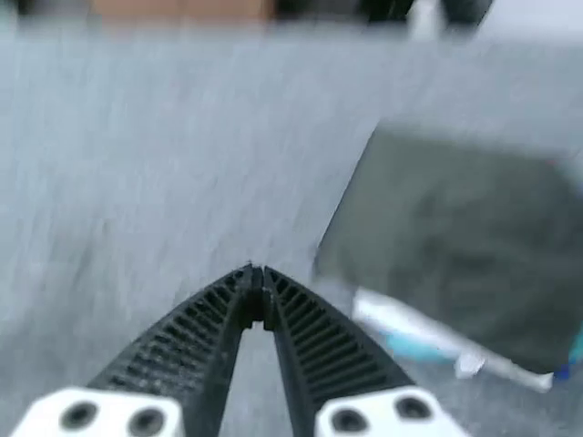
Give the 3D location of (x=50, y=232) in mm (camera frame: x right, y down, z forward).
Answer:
(-225, 20, 398)

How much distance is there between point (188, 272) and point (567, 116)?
0.364m

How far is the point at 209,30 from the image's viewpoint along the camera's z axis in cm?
44.6

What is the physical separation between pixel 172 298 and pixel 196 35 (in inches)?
10.93

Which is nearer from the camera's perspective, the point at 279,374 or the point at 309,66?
the point at 279,374

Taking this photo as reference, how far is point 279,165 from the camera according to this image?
389 mm

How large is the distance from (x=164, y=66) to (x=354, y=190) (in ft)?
0.800

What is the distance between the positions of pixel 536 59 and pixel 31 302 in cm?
51.5

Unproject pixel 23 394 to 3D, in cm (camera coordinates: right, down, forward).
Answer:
(-22.4, 15.6, 35.1)

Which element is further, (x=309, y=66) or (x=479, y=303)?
(x=309, y=66)

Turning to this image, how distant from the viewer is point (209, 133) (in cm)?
40.9

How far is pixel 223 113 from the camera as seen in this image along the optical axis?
1.357 ft

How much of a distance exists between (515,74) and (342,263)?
240mm

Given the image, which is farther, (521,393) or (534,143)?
(534,143)

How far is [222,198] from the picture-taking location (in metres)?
0.386

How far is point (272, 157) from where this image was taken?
0.393 metres

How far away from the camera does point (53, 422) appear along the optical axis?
69 millimetres

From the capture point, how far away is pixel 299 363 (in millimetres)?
91

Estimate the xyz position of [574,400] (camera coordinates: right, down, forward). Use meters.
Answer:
(0.212, 0.138, 0.301)

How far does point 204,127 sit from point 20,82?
0.746 feet

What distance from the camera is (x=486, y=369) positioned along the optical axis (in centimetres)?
31.5
